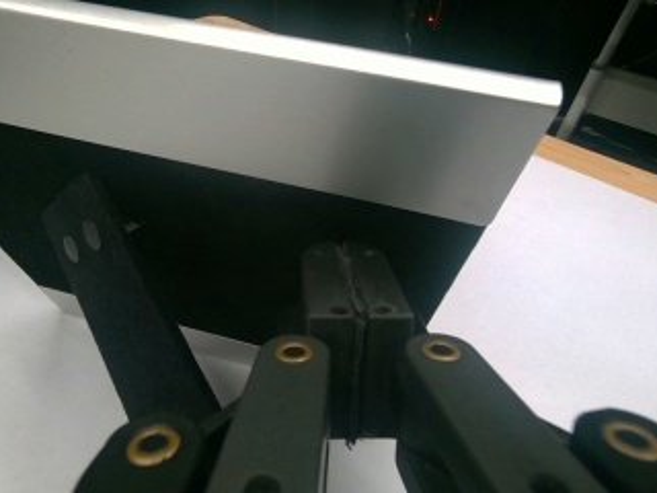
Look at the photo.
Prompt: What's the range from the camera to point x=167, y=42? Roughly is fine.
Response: 71 mm

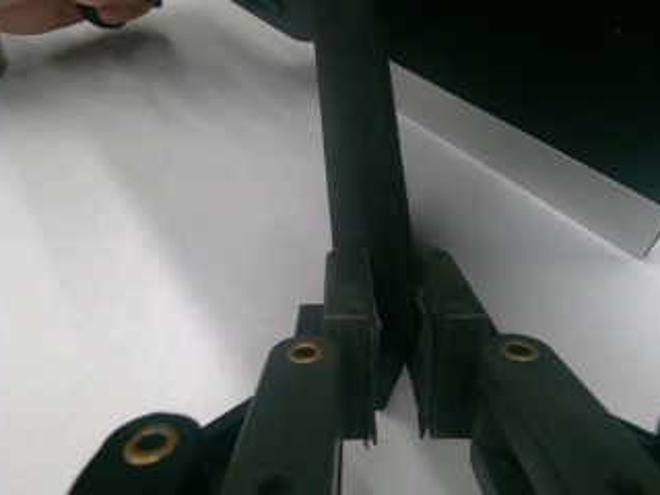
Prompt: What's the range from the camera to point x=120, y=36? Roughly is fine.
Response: 259 mm

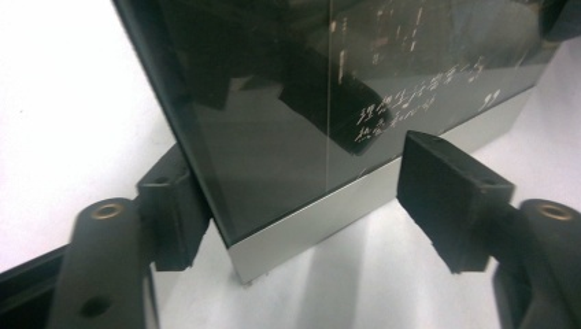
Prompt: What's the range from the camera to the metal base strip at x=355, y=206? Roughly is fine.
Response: 111 mm

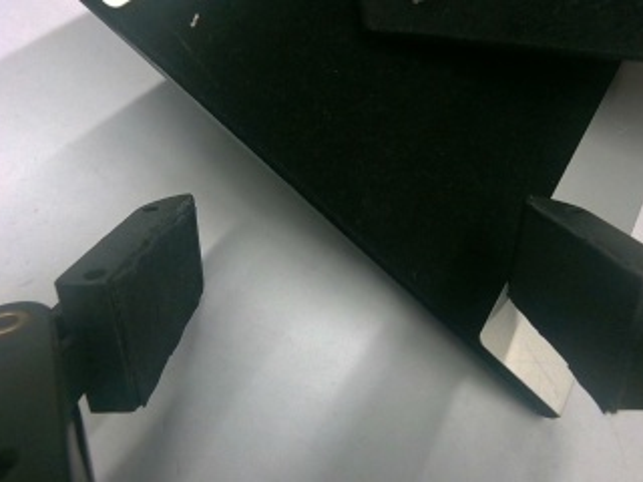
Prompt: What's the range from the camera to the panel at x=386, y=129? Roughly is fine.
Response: 119 mm

